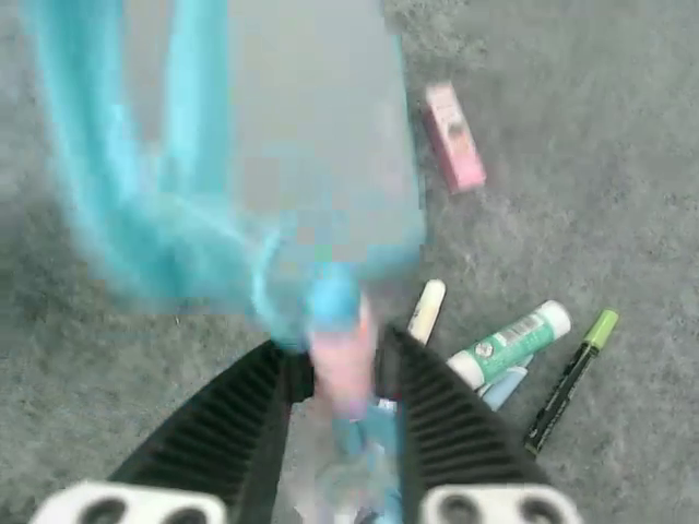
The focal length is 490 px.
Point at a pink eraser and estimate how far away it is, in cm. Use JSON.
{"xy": [452, 135], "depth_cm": 27.6}
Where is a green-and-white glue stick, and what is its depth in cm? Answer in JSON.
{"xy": [513, 345], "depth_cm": 26.3}
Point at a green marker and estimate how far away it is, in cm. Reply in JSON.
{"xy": [567, 377], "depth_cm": 28.2}
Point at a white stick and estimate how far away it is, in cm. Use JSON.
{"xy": [425, 311], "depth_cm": 26.5}
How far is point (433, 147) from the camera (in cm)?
28.7
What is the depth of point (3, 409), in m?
0.229
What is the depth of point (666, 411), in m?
0.294
